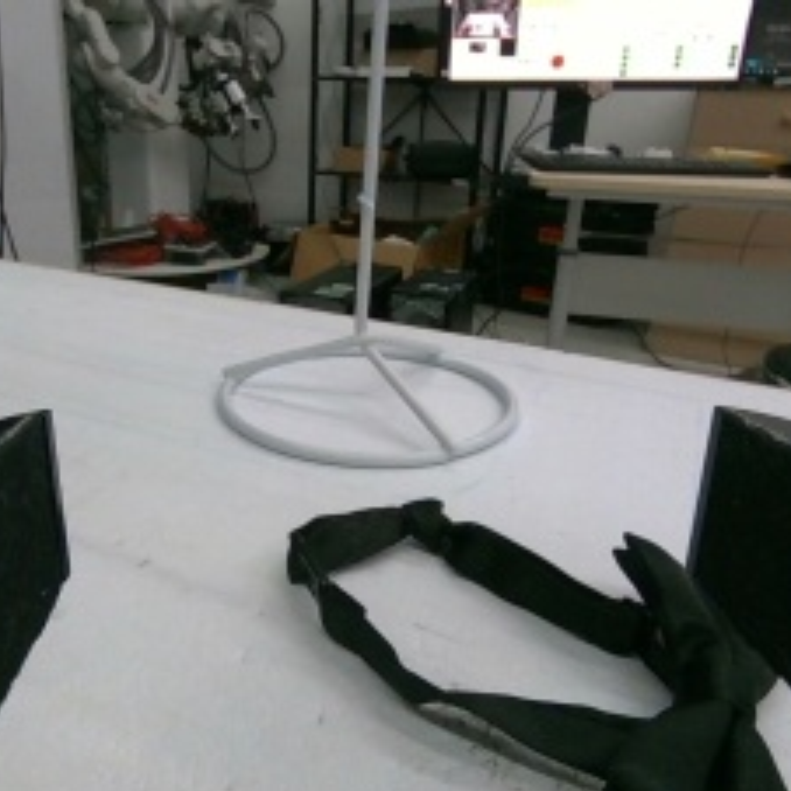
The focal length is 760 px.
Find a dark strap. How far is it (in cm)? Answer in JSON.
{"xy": [680, 764], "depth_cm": 14.3}
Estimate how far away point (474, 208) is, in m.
2.82
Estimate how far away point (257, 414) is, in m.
0.34
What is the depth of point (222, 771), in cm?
16.4
